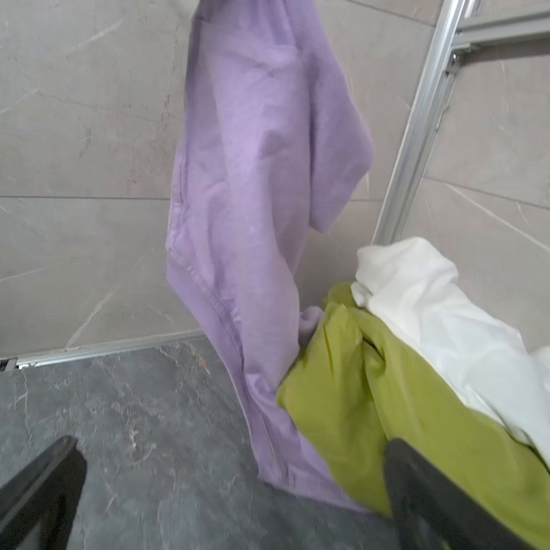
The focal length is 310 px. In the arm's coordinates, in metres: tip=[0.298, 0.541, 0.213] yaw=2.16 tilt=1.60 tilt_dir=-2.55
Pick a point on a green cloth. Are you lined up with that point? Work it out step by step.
Green cloth: at (360, 394)
Going straight down, the gripper lands: below the image
Error right in the image: about 0.127 m
Error up in the image: about 0.138 m
Image right, in the arm's axes = (cos(yaw), sin(yaw)) = (cos(2.16), sin(2.16)) = (-0.556, 0.831)
Image up, in the arm's axes = (-sin(yaw), cos(yaw)) = (-0.831, -0.556)
Move = error right * image right + error up * image up = 0.127 * (-0.556, 0.831) + 0.138 * (-0.831, -0.556) = (-0.185, 0.029) m
New position = tip + move = (0.298, 0.541) + (-0.185, 0.029) = (0.113, 0.570) m
Distance to move = sqrt((-0.185)^2 + 0.029^2) = 0.187 m
Lined up (within 0.02 m)? 0.187 >= 0.02, so no
